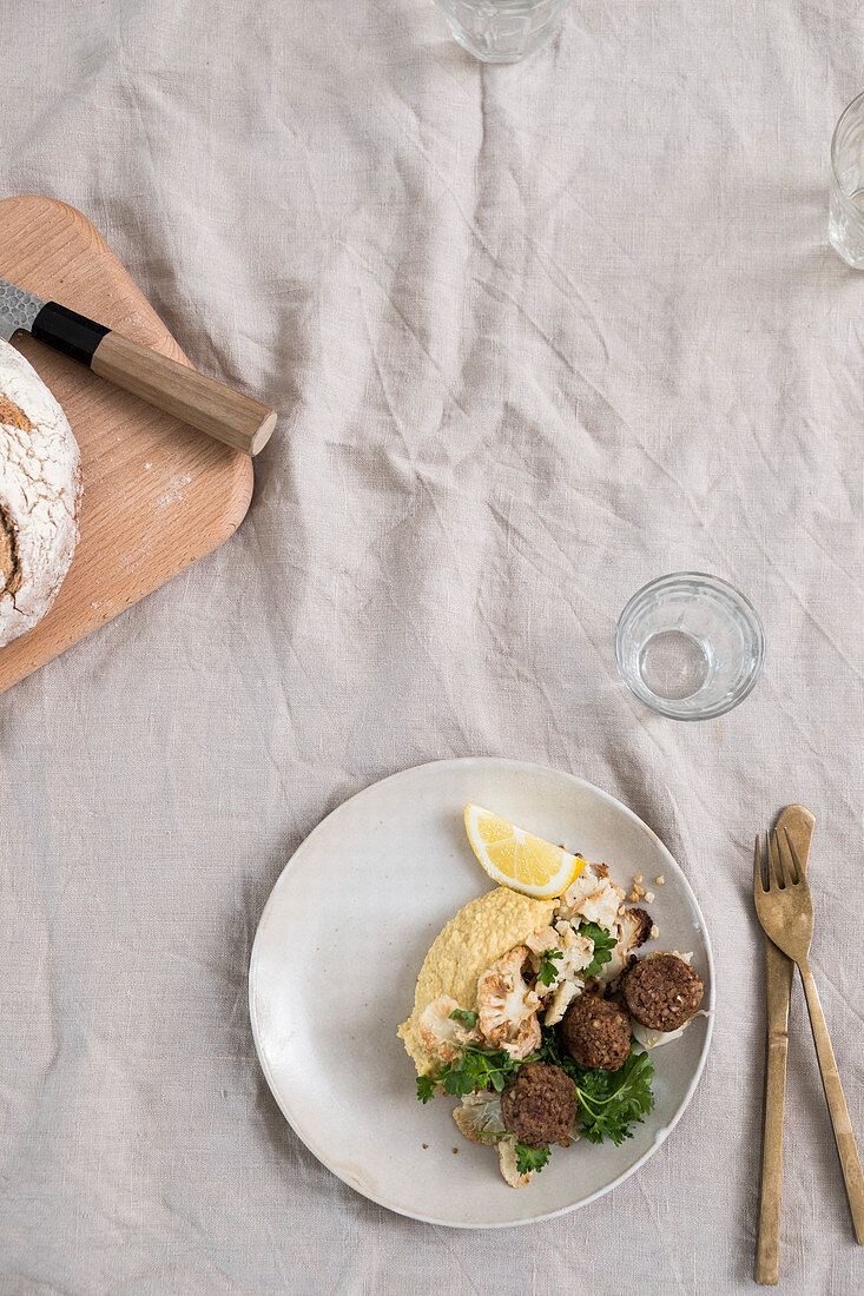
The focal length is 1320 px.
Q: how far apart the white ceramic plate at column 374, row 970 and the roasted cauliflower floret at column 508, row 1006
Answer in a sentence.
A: In the real scene, the white ceramic plate at column 374, row 970 and the roasted cauliflower floret at column 508, row 1006 are separated by 77 mm, point to point.
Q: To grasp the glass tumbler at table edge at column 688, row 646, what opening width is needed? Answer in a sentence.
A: Edge to edge, the glass tumbler at table edge at column 688, row 646 spans 76 mm.
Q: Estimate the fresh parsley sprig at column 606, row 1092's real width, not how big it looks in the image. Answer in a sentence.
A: The span of the fresh parsley sprig at column 606, row 1092 from edge to edge is 46 mm.
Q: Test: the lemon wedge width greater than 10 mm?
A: Yes
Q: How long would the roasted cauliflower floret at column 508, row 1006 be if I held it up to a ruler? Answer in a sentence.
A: The object referred to as the roasted cauliflower floret at column 508, row 1006 is roughly 49 mm long.
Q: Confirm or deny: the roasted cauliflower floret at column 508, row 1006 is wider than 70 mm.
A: No
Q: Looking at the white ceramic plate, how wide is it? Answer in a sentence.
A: Width-wise, the white ceramic plate comes in at 229 mm.
